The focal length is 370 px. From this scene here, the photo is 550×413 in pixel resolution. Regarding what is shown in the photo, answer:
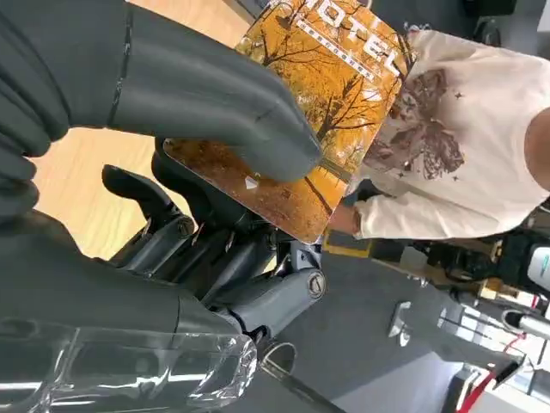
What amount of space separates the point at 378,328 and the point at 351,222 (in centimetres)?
254.0

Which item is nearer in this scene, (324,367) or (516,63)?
(516,63)

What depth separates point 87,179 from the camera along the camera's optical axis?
358 millimetres

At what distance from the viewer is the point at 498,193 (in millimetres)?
727

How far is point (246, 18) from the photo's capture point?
1.449 ft

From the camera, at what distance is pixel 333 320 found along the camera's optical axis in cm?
246.3

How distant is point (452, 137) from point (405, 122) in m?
0.11

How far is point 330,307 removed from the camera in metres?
2.38

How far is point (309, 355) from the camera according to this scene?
2338 millimetres

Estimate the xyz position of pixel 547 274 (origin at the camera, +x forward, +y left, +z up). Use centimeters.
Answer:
(161.3, -124.5, -31.2)

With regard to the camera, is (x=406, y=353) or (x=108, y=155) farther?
(x=406, y=353)

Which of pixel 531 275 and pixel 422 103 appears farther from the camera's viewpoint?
pixel 531 275

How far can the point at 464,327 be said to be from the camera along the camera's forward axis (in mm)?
5076

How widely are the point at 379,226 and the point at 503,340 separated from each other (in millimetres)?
5153

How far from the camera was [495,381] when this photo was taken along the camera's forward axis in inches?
107.92

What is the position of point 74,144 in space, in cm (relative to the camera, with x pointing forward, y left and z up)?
(34.2, 17.9, 5.6)

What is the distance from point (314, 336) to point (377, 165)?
5.670 feet

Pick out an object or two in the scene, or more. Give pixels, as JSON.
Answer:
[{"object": "word HOTEL", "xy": [355, 33]}]
